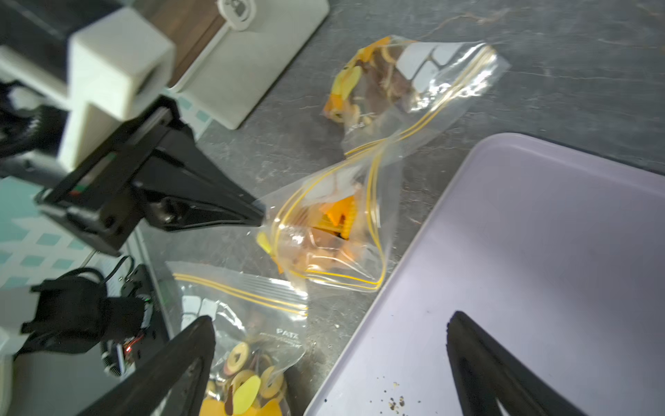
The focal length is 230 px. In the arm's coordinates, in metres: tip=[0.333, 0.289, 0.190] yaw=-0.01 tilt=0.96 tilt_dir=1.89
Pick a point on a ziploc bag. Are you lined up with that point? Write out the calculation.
Ziploc bag: at (407, 85)
Going straight down, the gripper lands at: (399, 322)
Error right in the picture ≈ 0.046 m
Error up in the picture ≈ 0.225 m
Picture right, in the arm's axes = (cos(yaw), sin(yaw)) = (cos(-0.01), sin(-0.01)) = (1.000, -0.010)
Picture up, in the arm's axes = (-sin(yaw), cos(yaw)) = (0.010, 1.000)
Move = error right × picture right + error up × picture up = 0.046 × (1.000, -0.010) + 0.225 × (0.010, 1.000) = (0.048, 0.225) m
New position = tip + move = (0.333, 0.289) + (0.048, 0.225) = (0.381, 0.514) m
Distance to move = √(0.048² + 0.225²) = 0.230 m
Lined up (within 0.02 m)? 0.230 ≥ 0.02, so no
